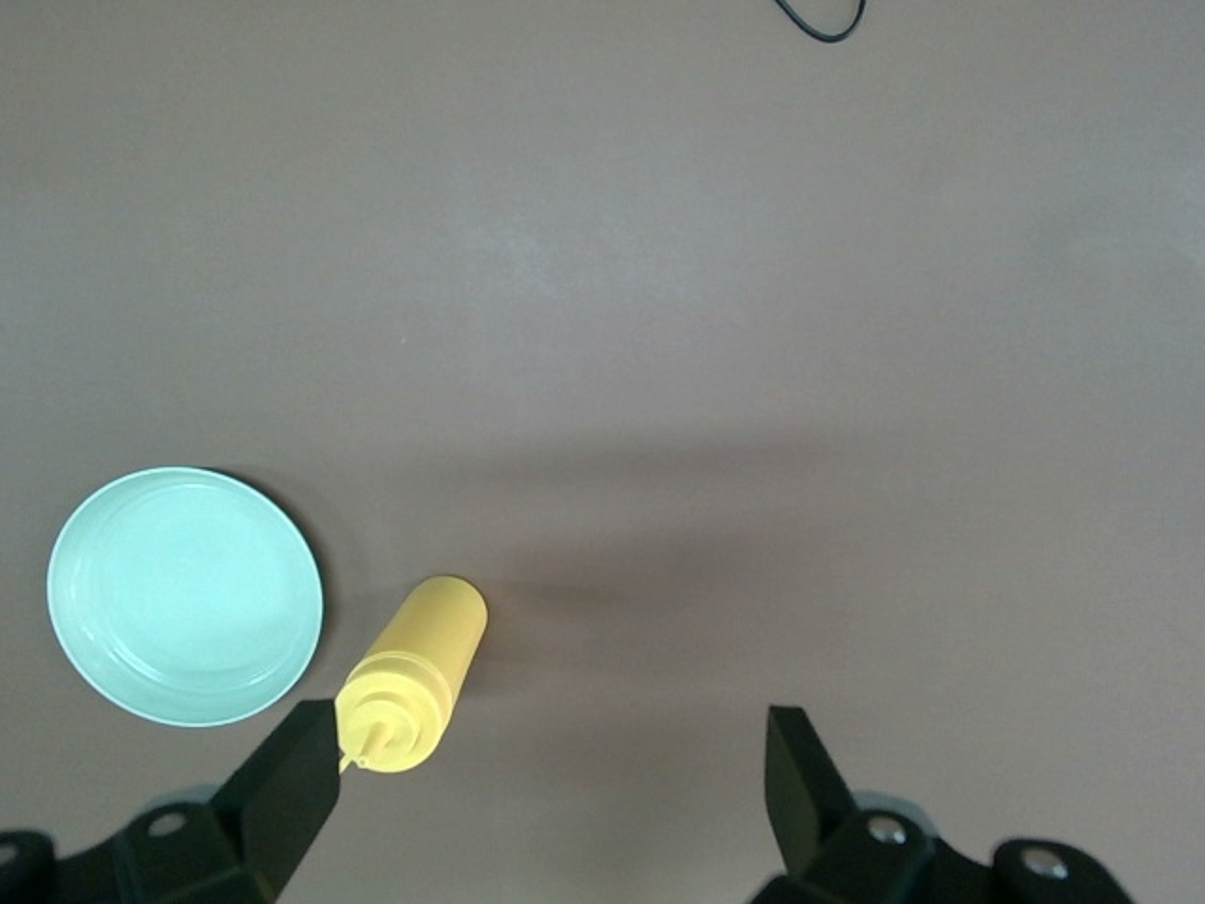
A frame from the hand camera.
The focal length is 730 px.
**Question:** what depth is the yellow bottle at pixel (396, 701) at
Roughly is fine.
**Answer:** 39 centimeters

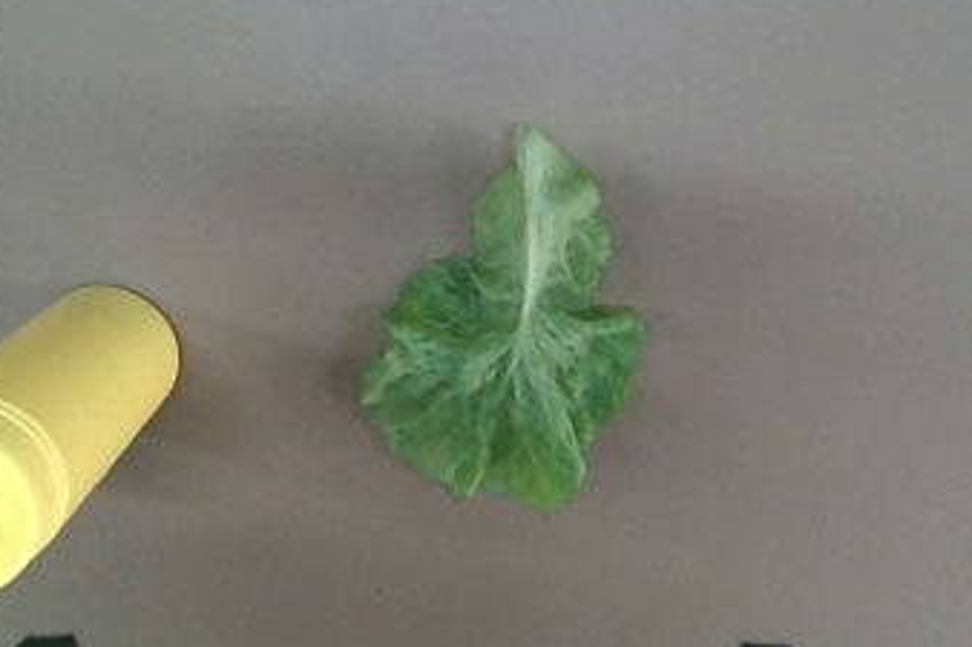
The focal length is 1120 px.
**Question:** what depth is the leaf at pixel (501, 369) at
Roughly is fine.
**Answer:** 49 centimeters

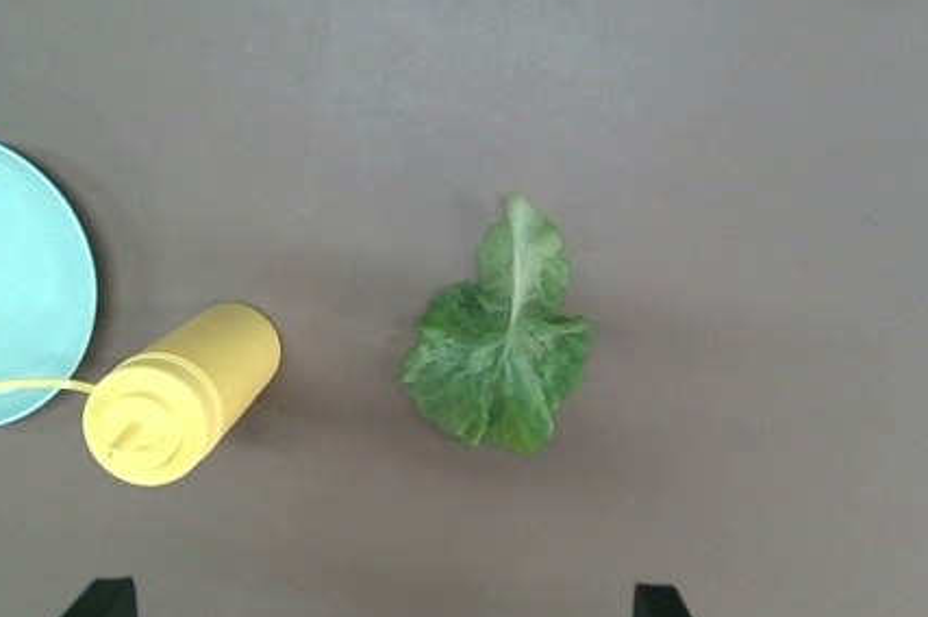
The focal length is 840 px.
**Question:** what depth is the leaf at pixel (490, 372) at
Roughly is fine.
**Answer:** 56 centimeters

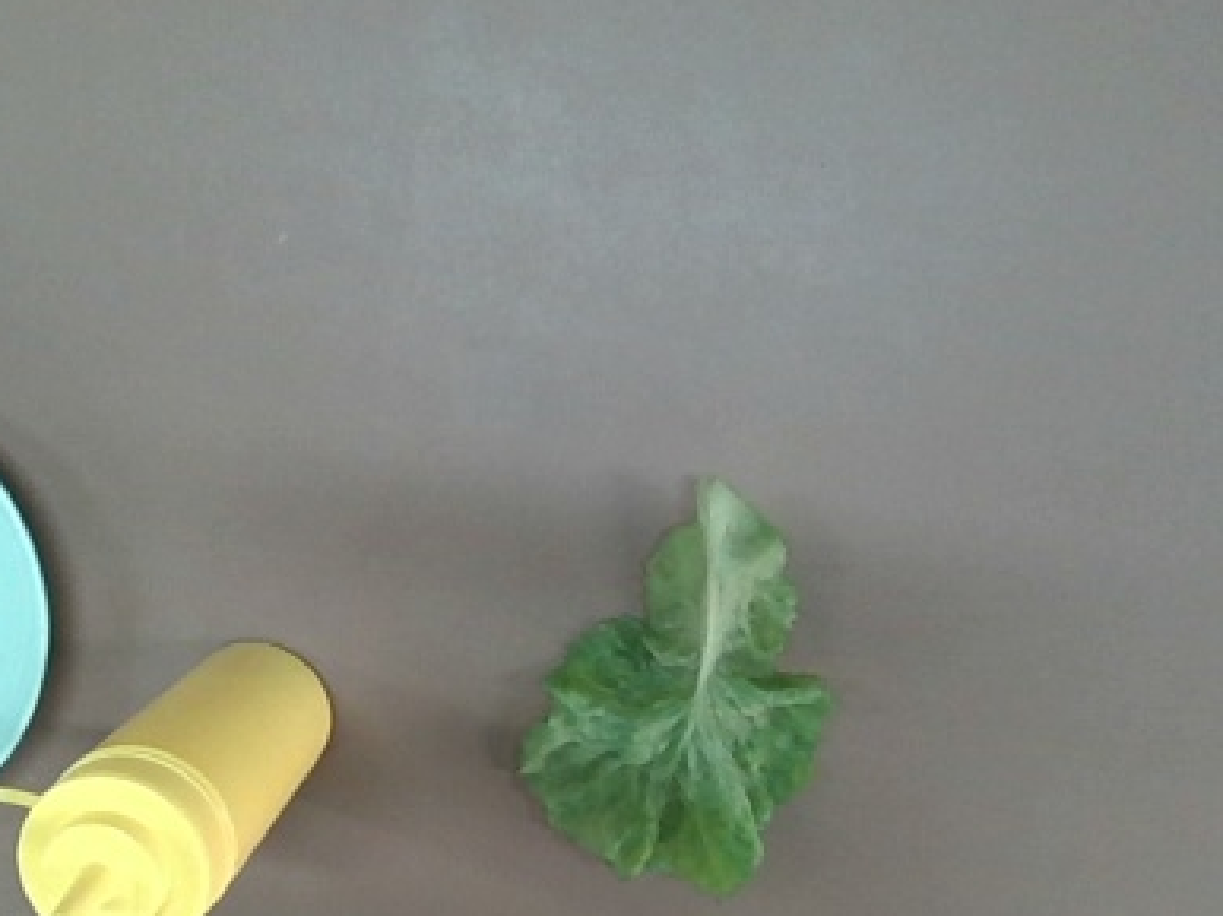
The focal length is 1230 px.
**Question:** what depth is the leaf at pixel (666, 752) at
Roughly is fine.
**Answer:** 50 centimeters

